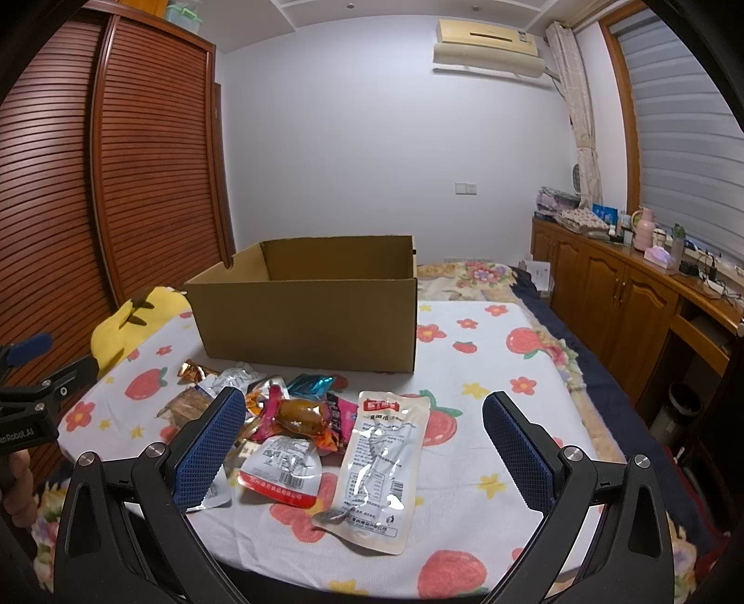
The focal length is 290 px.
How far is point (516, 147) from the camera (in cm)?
173.9
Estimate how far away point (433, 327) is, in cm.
43.9
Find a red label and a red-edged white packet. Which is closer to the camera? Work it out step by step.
Red label: at (370, 405), depth ≈ 28.3 cm
Red-edged white packet: at (285, 470), depth ≈ 19.8 cm
Comparison: 19.8 < 28.3
Answer: red-edged white packet
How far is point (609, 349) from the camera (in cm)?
108.0
